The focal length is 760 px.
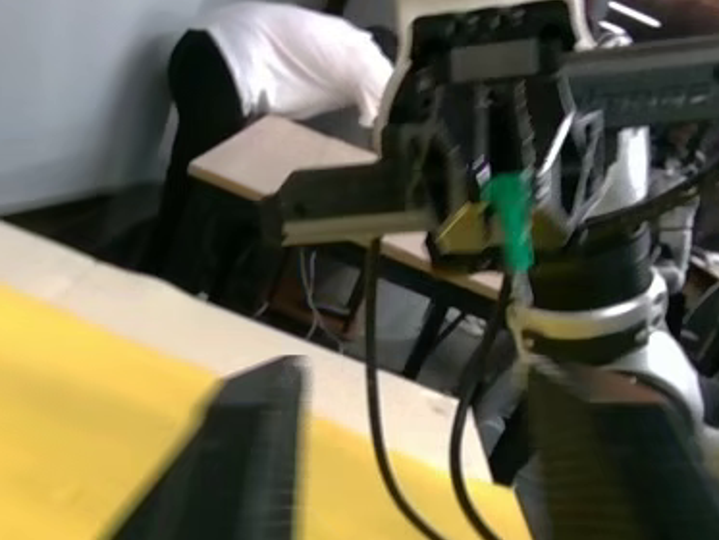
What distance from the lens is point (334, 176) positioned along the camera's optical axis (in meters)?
0.195

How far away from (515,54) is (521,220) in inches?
1.48

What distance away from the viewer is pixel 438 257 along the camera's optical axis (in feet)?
0.580

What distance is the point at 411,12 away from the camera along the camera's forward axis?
185mm

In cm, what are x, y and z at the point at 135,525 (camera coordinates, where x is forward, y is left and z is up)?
(6.8, 2.0, -2.3)

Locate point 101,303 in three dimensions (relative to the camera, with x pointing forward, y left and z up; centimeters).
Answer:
(65.8, 22.3, -2.9)

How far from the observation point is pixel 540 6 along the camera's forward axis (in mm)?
179

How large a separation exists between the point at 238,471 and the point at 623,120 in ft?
0.443

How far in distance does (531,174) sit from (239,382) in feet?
0.302

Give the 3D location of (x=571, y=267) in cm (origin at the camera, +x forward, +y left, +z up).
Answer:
(31.8, -8.7, 0.1)

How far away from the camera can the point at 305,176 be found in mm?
198

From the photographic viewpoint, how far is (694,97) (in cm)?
17.0

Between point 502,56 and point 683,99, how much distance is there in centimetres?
4.1

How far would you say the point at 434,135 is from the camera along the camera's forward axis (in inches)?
6.85

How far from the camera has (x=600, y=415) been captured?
0.253 ft

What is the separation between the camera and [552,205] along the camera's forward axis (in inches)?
6.51
